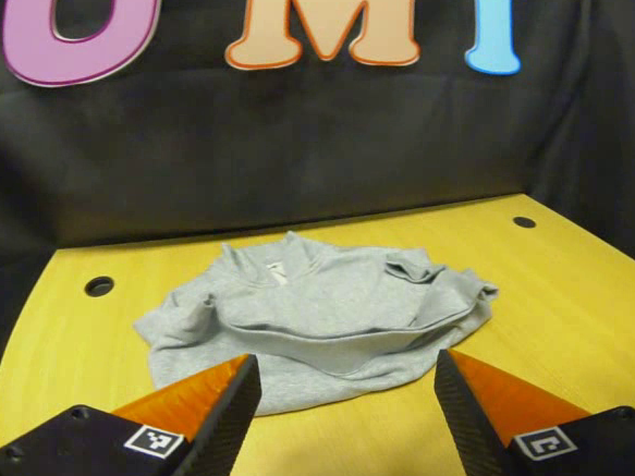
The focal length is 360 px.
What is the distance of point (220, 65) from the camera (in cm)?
43.4

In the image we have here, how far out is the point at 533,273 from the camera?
1.606 feet

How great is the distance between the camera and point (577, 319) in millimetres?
379

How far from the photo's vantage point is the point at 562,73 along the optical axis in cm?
55.9

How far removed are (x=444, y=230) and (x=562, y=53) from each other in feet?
1.802

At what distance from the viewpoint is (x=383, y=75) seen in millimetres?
510

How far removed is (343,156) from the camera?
0.572 m

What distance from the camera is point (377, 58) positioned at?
1.607 feet

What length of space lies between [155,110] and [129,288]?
0.978 feet

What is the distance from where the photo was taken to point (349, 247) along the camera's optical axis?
21.35 inches

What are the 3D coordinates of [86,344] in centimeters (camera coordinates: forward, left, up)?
(35.9, 30.0, -16.1)

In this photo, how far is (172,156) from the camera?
492mm

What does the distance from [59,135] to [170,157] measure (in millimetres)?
199

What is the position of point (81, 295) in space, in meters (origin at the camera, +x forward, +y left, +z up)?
(0.437, 0.362, -0.107)

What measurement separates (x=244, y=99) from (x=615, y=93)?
0.772m

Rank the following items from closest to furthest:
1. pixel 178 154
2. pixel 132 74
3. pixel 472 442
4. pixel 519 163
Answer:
pixel 472 442 → pixel 132 74 → pixel 178 154 → pixel 519 163

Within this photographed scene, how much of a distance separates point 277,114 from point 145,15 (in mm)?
276

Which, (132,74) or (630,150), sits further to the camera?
(630,150)

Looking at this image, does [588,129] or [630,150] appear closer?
[630,150]

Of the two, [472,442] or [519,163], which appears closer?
[472,442]

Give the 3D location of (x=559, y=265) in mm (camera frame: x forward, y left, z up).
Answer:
(503, -419, -64)

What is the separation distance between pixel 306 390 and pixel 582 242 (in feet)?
2.035

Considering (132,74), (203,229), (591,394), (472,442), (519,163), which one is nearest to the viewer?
(472,442)
